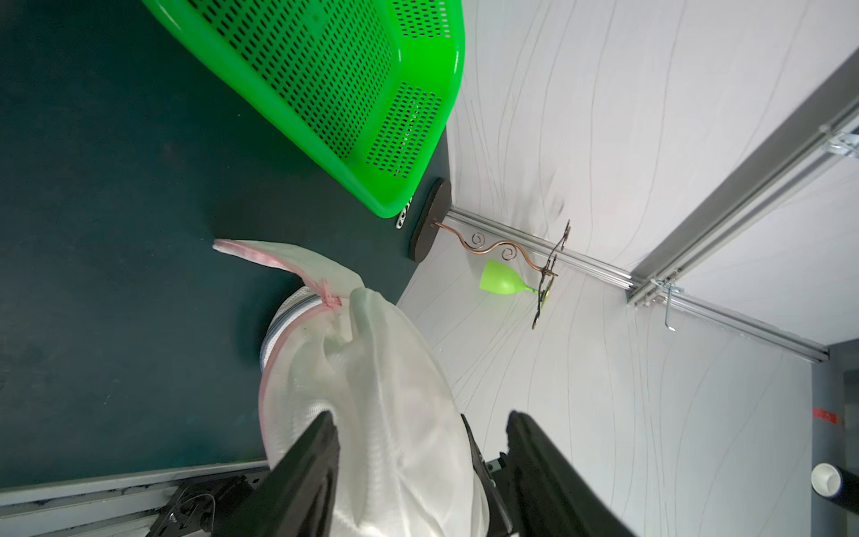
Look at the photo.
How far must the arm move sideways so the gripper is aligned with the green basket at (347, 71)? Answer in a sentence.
The lateral move that lines the hand up with the green basket at (347, 71) is 3.7 inches to the left.
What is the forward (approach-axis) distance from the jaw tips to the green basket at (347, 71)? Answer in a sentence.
The remaining forward travel before the fingers are even with the green basket at (347, 71) is 14.4 inches.
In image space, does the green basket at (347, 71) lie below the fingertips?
No.
